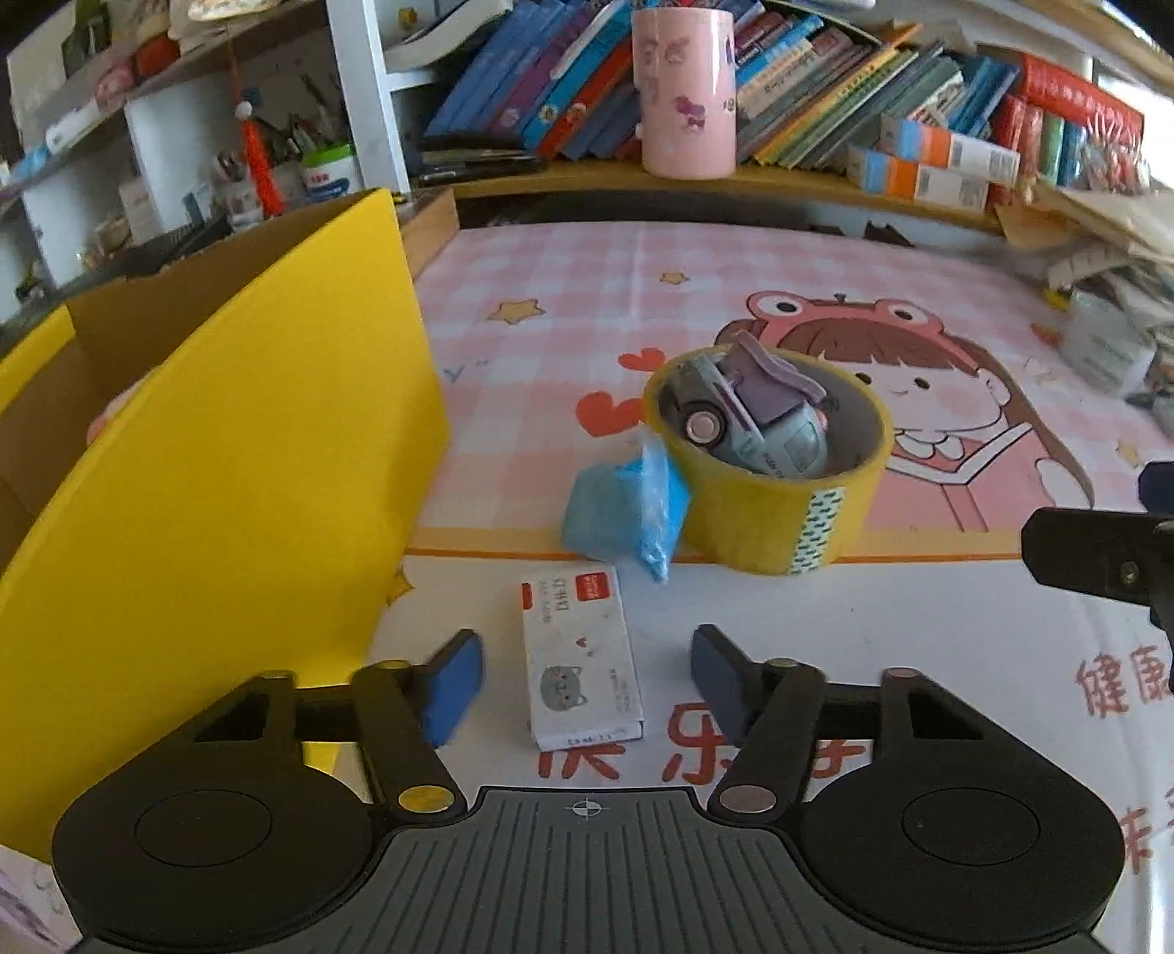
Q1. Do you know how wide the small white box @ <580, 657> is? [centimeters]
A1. 3.0 cm

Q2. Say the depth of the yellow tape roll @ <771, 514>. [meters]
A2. 0.160 m

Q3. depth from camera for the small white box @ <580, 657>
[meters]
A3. 0.148 m

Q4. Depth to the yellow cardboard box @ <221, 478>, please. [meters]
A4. 0.100 m

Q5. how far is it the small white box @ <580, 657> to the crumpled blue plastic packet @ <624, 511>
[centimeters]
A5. 4.3 cm

